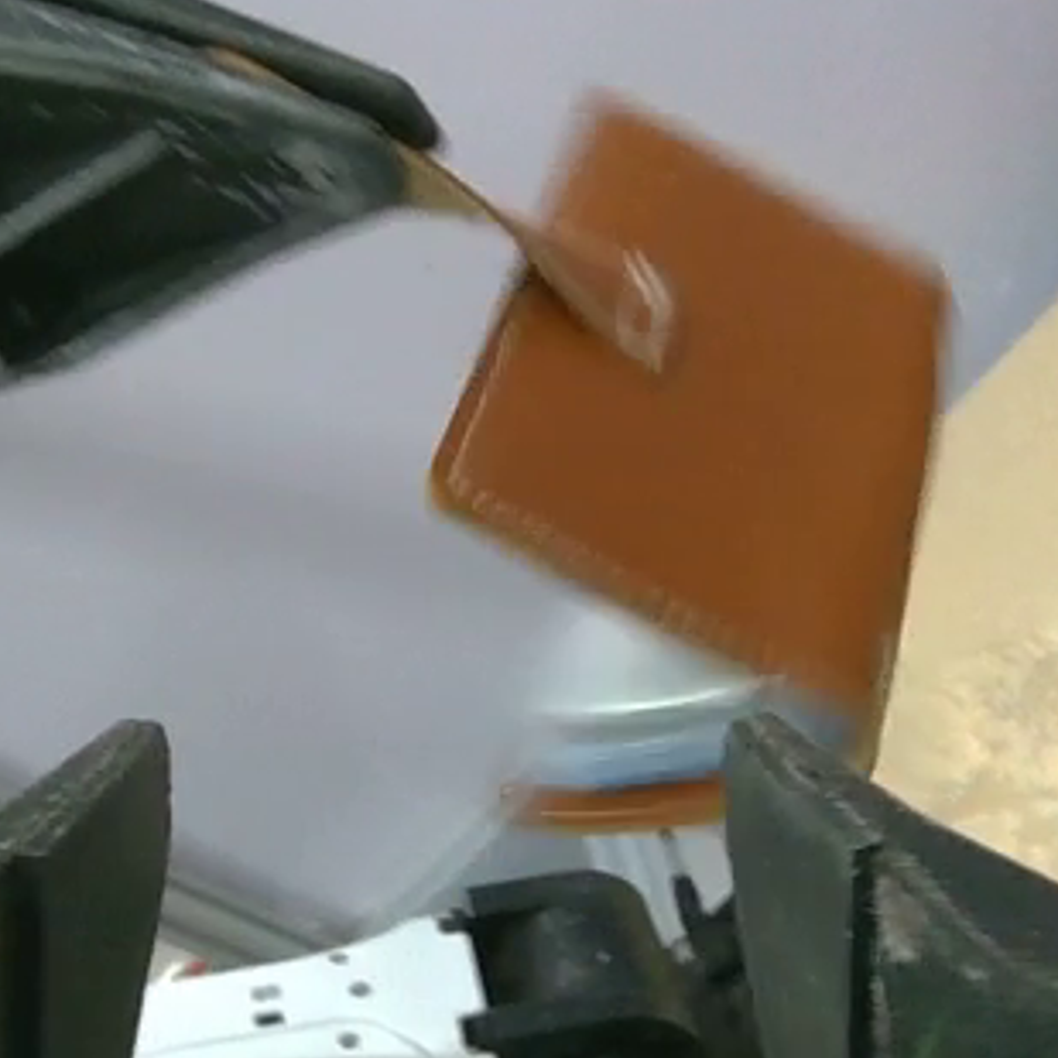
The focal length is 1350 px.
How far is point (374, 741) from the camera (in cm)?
74.5
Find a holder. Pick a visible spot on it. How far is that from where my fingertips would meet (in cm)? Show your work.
Where the fingertips would meet: at (443, 739), depth: about 15.0 cm
Holder: at (710, 405), depth: about 20.9 cm
Ahead = object depth - fingertip depth = 20.9 - 15.0 = 5.9 cm
Right of the fingertips: about 4.1 cm
Down from the fingertips: about -4.6 cm
Straight-line distance = sqrt(ahead^2 + right^2 + down^2) = sqrt(5.9^2 + 4.1^2 + (-4.6)^2) = 8.5 cm
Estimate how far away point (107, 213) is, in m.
0.209
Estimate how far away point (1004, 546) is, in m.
0.555
